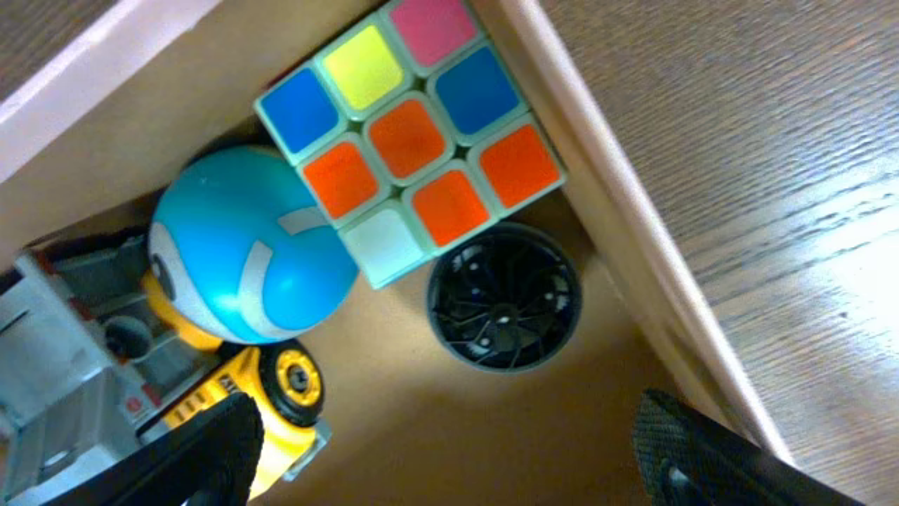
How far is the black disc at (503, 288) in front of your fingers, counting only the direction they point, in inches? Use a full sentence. The axial distance from the jaws to the black disc at (503, 288) is 2.2 in.
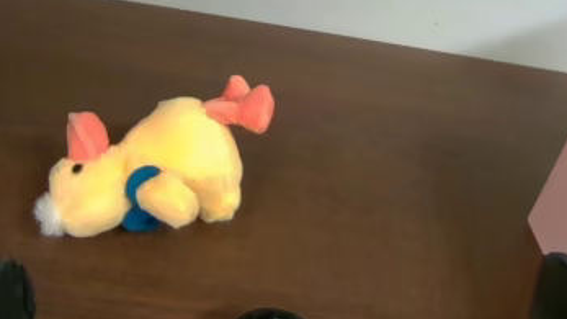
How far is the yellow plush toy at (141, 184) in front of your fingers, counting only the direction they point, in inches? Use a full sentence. The axial distance from the jaws to the yellow plush toy at (141, 184) is 7.0 in.
